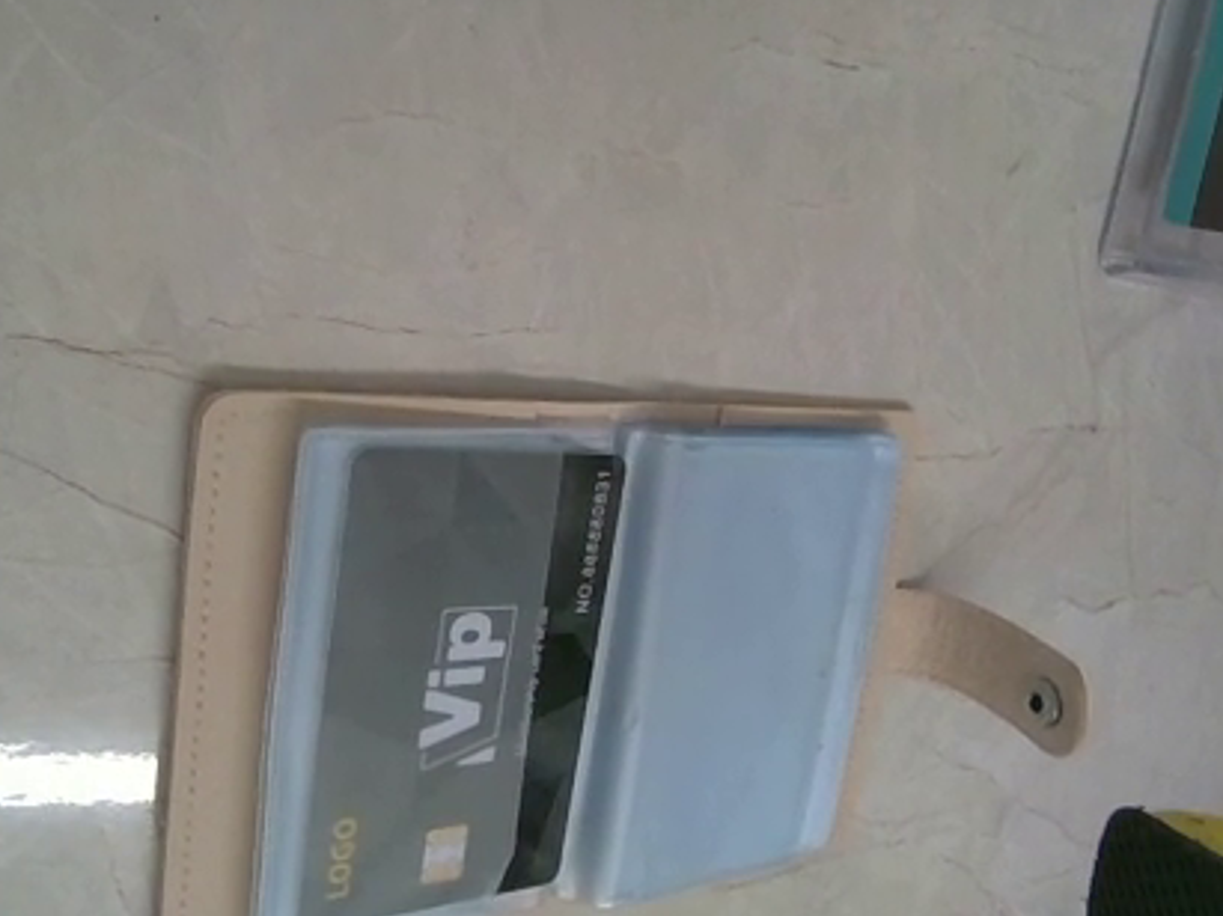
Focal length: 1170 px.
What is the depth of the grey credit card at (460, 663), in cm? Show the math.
Actual size ≈ 8.5 cm
Edge pixels: (429, 906), (488, 449)
Apparent size = √((488 − 429)² + (906 − 449)²) = 461 px
Distance = focal length × actual size / apparent size = 1170 × 8.5 / 461 = 21.6 cm
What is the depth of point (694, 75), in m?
0.21
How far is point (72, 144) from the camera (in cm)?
16.3
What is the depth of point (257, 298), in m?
0.18
